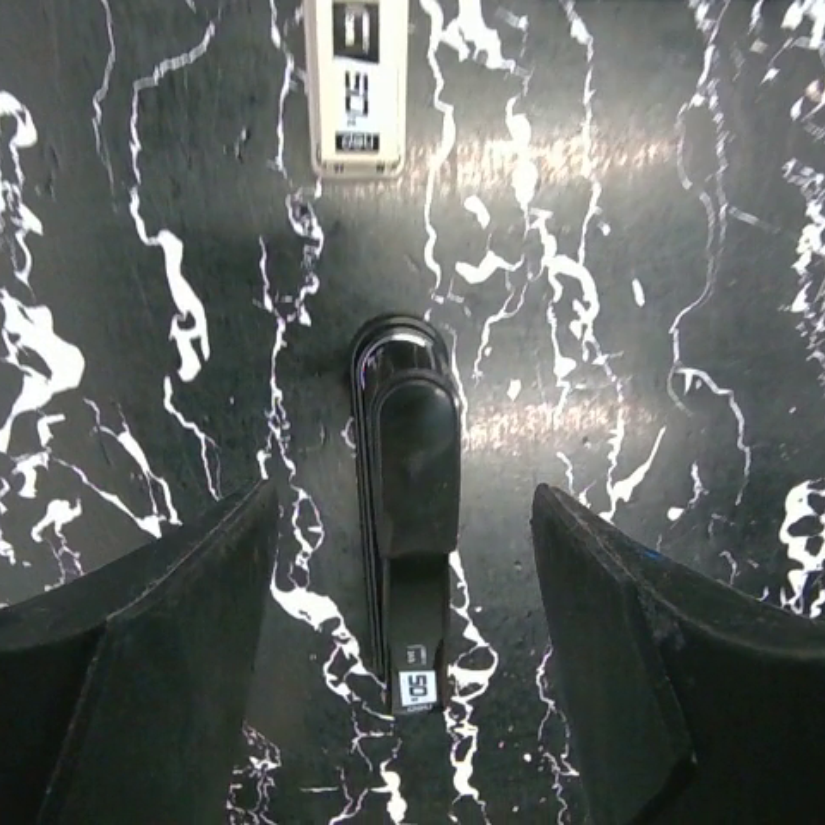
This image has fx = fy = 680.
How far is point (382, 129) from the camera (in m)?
0.199
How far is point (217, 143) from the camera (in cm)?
22.7
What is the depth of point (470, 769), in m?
0.309
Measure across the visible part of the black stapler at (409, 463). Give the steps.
Physical span ≈ 14.9 cm
Edge pixels: (399, 317), (427, 710)
Apparent span = √((427 − 399)² + (710 − 317)²) = 394 px
